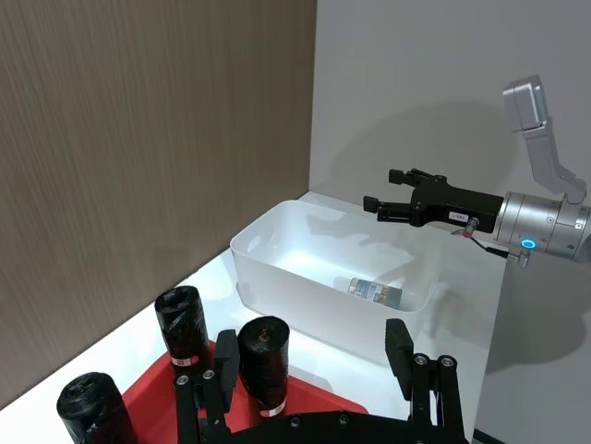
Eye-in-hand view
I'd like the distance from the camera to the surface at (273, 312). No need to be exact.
22 inches
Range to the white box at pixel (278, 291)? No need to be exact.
21 inches
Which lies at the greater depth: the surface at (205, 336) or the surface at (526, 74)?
the surface at (526, 74)
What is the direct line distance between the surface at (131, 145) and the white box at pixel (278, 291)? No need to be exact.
11 inches
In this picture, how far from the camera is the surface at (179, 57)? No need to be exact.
20 inches
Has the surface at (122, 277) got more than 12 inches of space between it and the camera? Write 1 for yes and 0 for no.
1
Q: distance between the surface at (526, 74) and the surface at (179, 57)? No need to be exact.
23 inches
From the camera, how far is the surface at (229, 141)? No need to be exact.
26 inches
